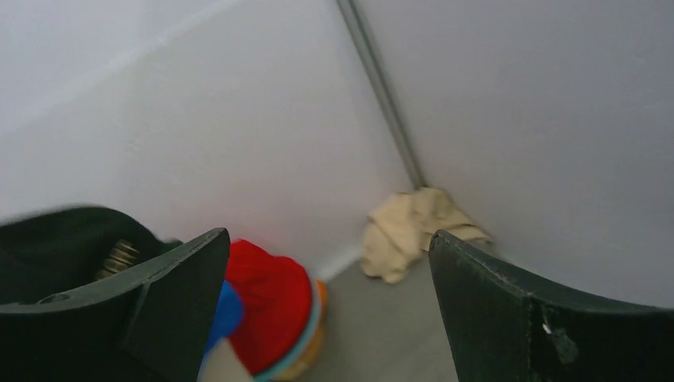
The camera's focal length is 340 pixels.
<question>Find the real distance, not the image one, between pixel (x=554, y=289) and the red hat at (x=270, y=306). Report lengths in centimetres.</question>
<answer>A string stretched from pixel (x=554, y=289) to the red hat at (x=270, y=306) would measure 52.8 cm.</answer>
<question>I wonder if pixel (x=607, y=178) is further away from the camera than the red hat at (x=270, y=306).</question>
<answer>No.</answer>
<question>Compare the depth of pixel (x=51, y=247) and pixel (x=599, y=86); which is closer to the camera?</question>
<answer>In this photo, of pixel (x=51, y=247) and pixel (x=599, y=86), the one closer to the camera is pixel (x=51, y=247).</answer>
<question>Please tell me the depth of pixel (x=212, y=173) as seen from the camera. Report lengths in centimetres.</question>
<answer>From where the picture was taken, pixel (x=212, y=173) is about 63.8 cm away.</answer>
